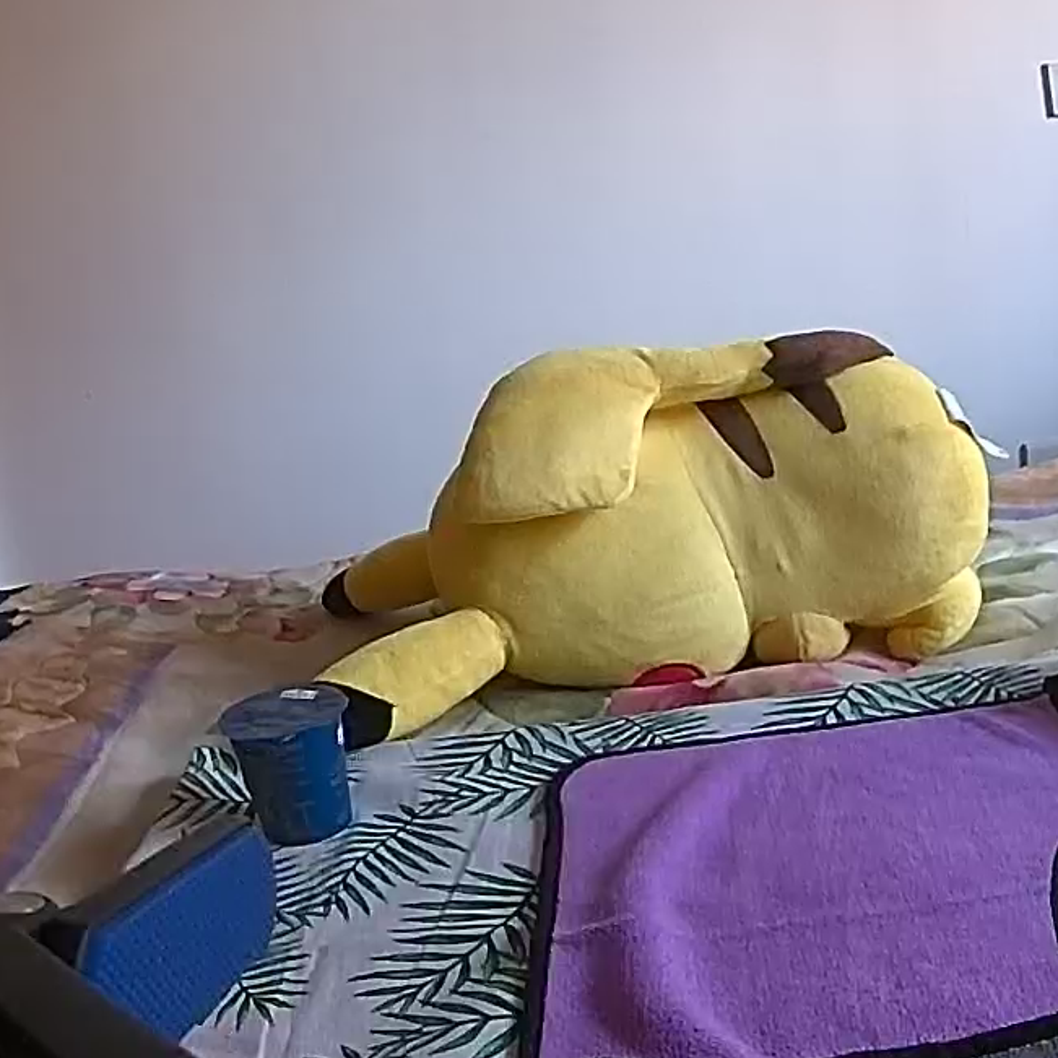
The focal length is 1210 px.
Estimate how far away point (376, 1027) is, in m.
0.43
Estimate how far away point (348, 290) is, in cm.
172.3
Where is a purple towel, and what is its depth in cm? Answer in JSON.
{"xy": [836, 893], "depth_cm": 48.7}
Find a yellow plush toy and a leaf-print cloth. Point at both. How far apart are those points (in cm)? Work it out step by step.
Yellow plush toy: pixel (637, 511), depth: about 76.1 cm
Leaf-print cloth: pixel (376, 1016), depth: about 43.8 cm
Offset across the image: about 22.6 cm
Depth offset = 76.1 - 43.8 = 32.3 cm
Total distance = sqrt(offset across the image^2 + depth offset^2) = sqrt(22.6^2 + 32.3^2) = 39.4 cm
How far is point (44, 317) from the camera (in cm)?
171.3
